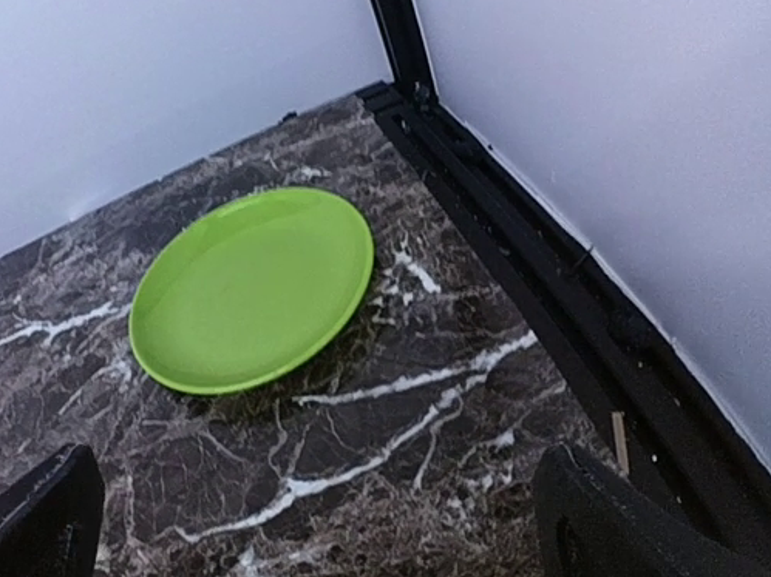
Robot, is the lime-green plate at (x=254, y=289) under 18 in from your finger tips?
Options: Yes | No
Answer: Yes
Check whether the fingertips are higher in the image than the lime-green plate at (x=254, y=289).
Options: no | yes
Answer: no
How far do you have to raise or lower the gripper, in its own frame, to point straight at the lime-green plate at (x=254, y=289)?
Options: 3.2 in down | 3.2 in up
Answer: 3.2 in down
